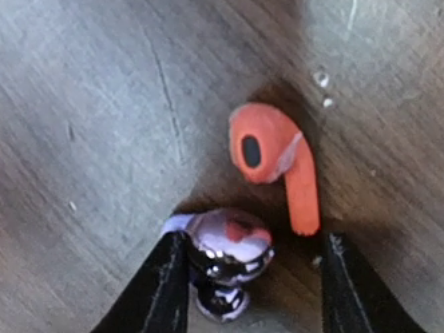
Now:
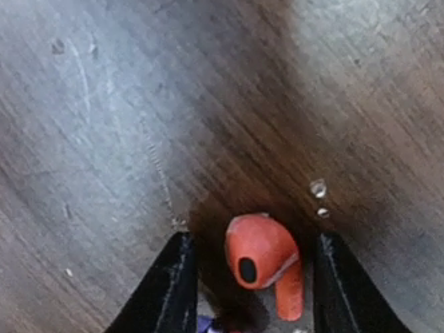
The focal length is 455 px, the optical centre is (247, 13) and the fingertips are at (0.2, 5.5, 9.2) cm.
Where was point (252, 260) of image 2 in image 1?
[255, 138]
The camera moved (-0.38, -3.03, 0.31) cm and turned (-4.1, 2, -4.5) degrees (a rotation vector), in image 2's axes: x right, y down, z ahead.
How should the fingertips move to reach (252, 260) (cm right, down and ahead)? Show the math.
Match in image 1: (255, 138)
Lens distortion: too large to triangulate
Depth by eye ≈ 8.1 cm
Right of the camera ≈ 0.1 cm
Down from the camera ≈ 4.9 cm
Offset = (right, down, depth) - fingertips = (0.1, 4.9, 8.1) - (0.2, 5.5, 9.2) = (-0.1, -0.6, -1.1) cm
If I closed now, would that point be between the fingertips? yes
